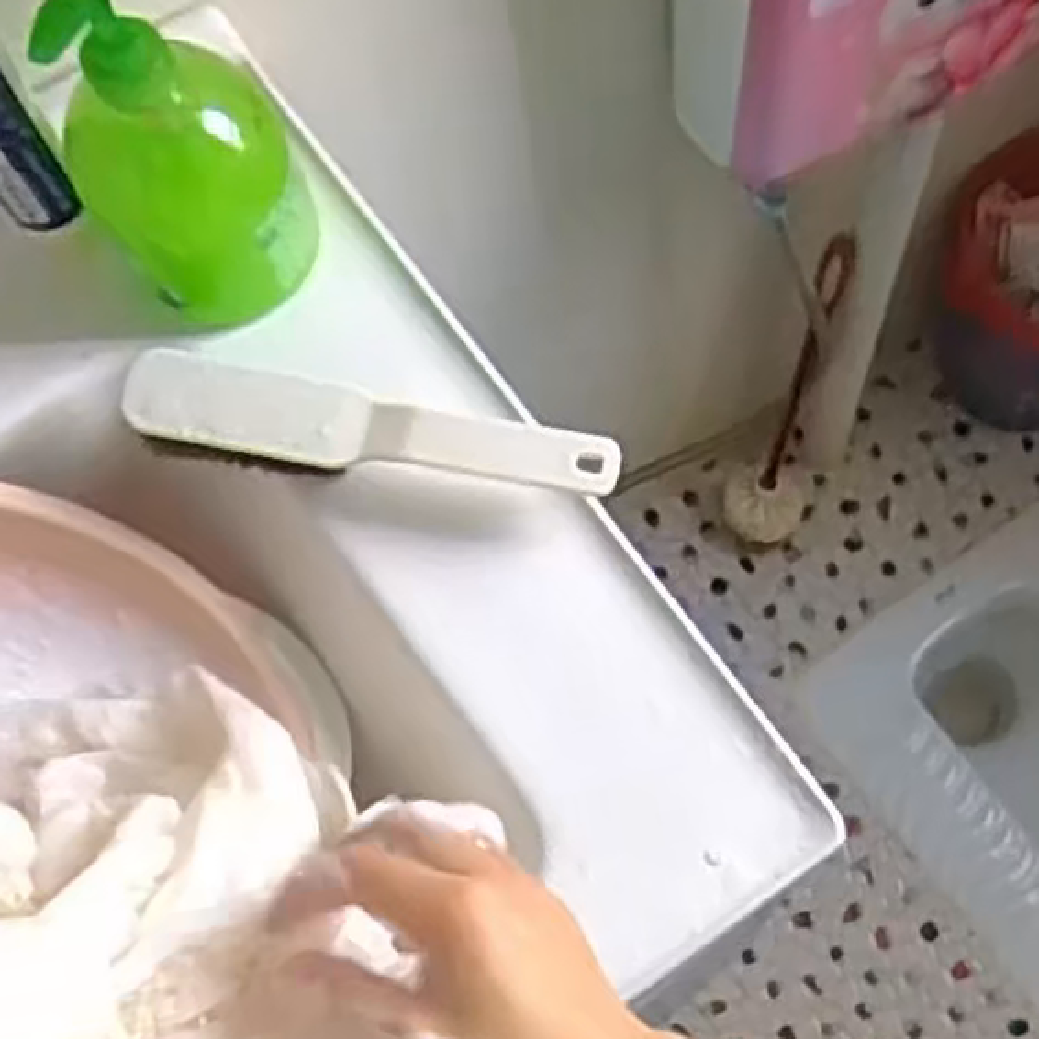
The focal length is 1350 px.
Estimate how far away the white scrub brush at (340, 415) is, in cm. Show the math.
Edges: (125, 385), (618, 484)
True size parallel to the image plane ≈ 20.9 cm
Size in pixels = √((618 - 125)² + (484 - 385)²) = 503 px
Depth = focal length · true size / size in pixels = 1350 · 20.9 / 503 = 56.1 cm
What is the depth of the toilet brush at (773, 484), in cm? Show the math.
Edges: (832, 235), (767, 547)
True size parallel to the image plane ≈ 29.6 cm
Size in pixels = √((832 - 767)² + (547 - 235)²) = 319 px
Depth = focal length · true size / size in pixels = 1350 · 29.6 / 319 = 125.3 cm
